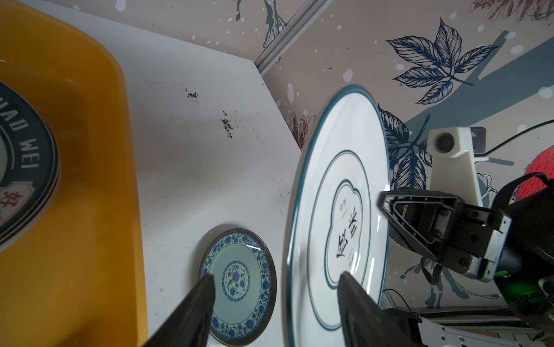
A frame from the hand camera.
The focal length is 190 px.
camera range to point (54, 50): 215 mm.
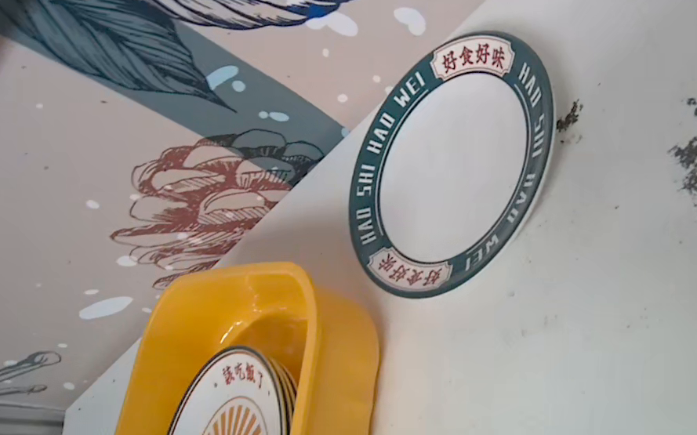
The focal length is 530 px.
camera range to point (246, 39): 444 mm.
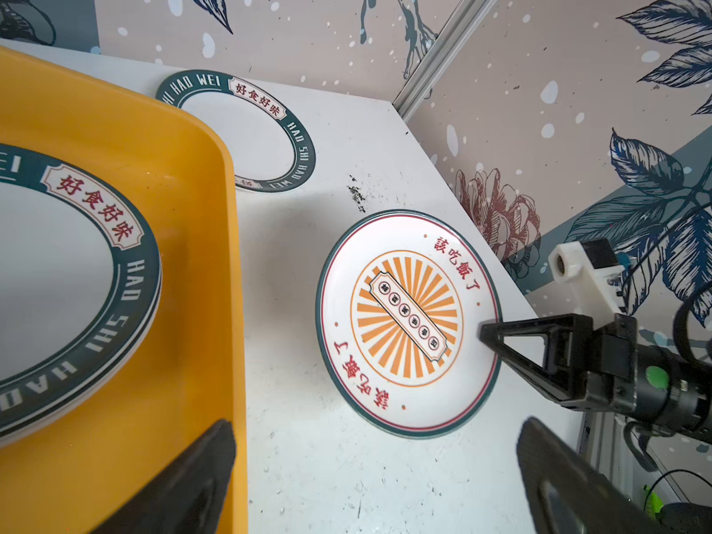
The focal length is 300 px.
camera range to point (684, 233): 445 mm.
